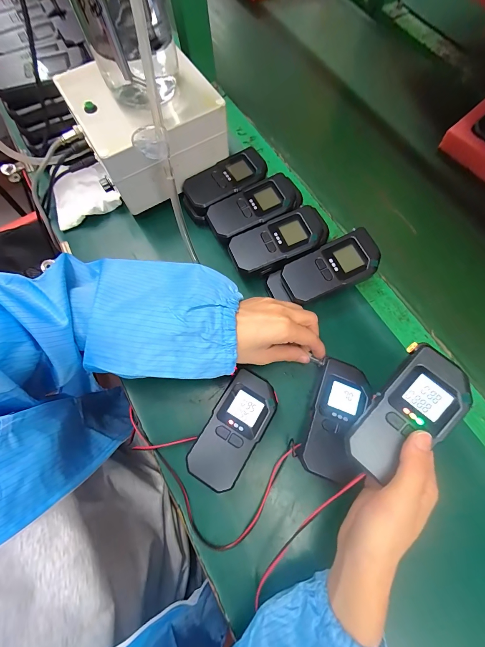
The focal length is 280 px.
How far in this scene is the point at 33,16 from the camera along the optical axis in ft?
1.53

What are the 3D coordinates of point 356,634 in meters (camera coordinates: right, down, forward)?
(0.084, 0.229, 0.207)

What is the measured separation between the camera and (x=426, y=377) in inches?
9.58

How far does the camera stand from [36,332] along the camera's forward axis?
0.911 ft

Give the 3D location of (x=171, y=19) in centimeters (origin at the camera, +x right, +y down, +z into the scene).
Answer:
(-10.4, -44.3, 41.0)

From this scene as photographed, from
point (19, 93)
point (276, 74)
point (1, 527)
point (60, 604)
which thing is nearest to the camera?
point (1, 527)

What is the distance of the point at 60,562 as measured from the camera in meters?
0.23

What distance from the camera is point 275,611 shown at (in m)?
0.24

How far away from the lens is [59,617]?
0.711ft

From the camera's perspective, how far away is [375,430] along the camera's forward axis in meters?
0.24

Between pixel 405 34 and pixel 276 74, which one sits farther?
pixel 276 74

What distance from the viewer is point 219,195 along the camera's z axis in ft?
1.21

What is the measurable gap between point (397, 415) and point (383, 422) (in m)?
0.01

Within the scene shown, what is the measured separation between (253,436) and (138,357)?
140mm

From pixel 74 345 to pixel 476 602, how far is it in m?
0.47

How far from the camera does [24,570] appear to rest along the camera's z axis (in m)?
0.21

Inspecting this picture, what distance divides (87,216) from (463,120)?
56.2 cm

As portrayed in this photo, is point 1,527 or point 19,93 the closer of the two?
point 1,527

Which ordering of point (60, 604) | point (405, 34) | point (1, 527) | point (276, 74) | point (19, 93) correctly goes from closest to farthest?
point (1, 527) < point (60, 604) < point (19, 93) < point (405, 34) < point (276, 74)

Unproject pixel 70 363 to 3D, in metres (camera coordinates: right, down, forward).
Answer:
(-0.192, 0.045, 0.314)

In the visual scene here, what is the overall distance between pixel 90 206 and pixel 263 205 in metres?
0.24

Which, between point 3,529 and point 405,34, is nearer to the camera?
point 3,529

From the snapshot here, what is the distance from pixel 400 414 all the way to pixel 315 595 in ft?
0.55
